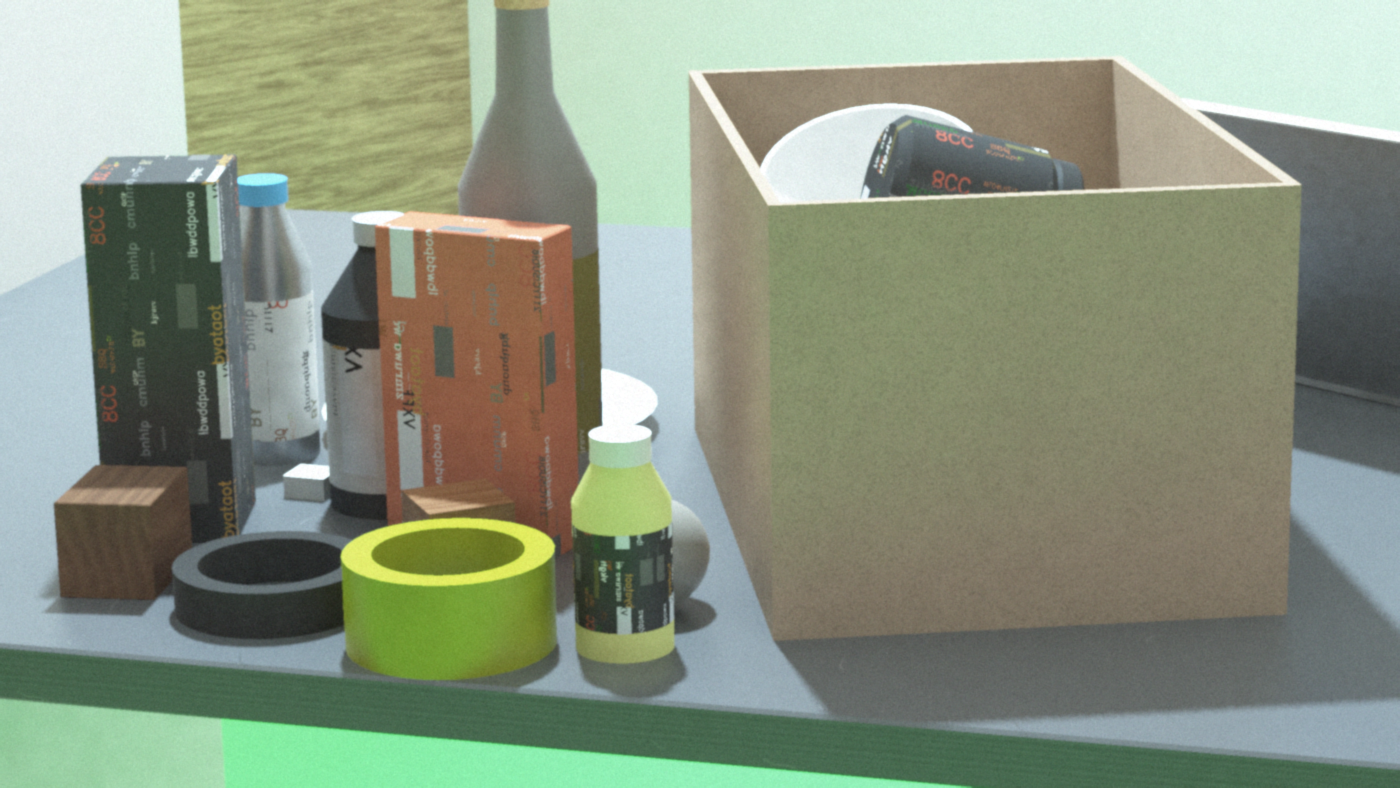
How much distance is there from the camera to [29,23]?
7.671ft

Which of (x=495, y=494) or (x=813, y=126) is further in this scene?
(x=813, y=126)

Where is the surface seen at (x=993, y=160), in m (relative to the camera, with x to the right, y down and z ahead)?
(0.155, -0.124, 1.700)

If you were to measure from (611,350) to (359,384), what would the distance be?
391 millimetres

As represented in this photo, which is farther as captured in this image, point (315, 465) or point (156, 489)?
point (315, 465)

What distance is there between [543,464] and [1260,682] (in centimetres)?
40.1

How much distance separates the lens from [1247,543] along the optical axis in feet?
5.253

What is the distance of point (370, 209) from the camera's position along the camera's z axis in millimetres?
5951

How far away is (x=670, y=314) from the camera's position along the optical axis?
223.1 centimetres

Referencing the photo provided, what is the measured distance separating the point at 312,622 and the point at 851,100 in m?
0.500

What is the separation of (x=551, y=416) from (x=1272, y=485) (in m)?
0.378

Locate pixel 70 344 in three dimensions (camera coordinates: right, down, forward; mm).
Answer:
(-427, -34, 2178)

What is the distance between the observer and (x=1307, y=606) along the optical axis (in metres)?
1.625

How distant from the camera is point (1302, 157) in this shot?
1.864 metres

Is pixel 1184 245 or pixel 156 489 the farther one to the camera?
pixel 156 489

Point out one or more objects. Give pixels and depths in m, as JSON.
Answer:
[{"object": "block", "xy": [122, 531], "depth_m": 1.654}, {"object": "bottle", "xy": [622, 551], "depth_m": 1.546}]

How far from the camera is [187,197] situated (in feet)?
5.584

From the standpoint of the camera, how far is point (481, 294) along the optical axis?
5.527 feet
